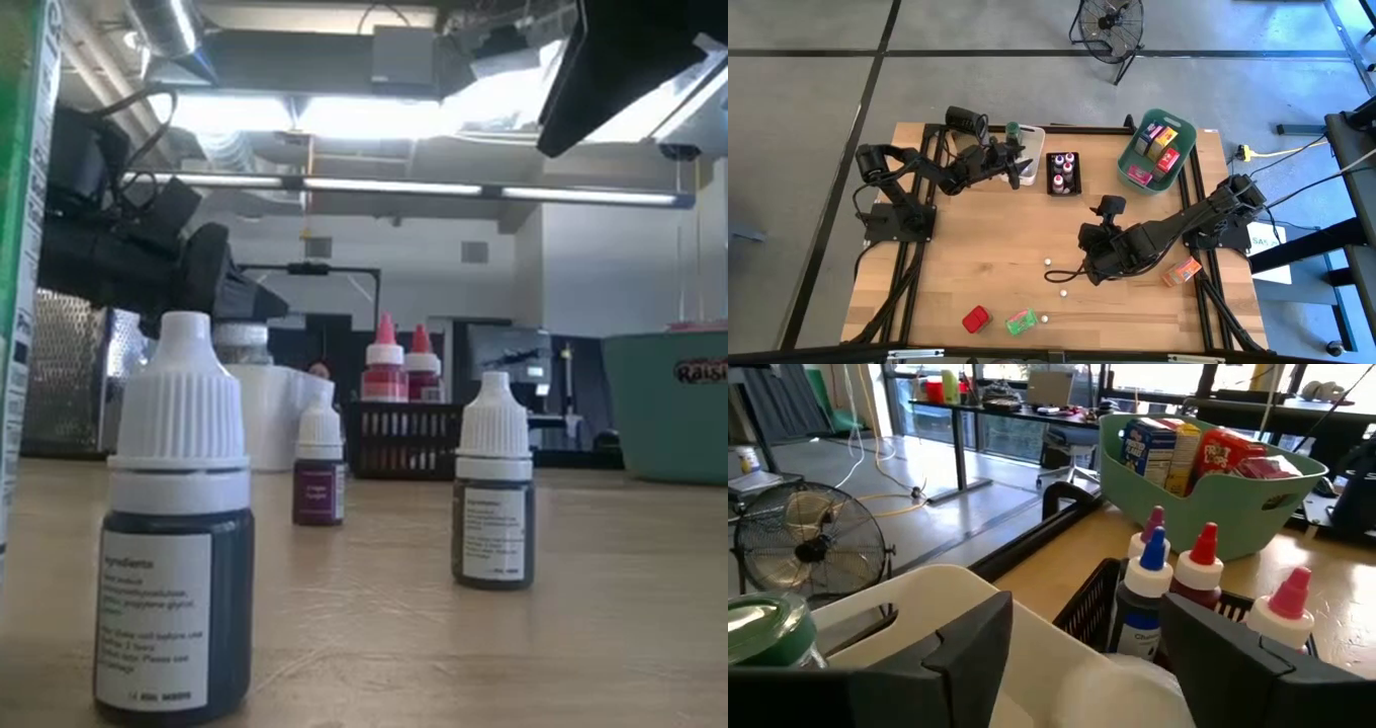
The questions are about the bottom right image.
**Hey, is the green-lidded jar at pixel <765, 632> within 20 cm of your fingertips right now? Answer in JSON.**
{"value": true}

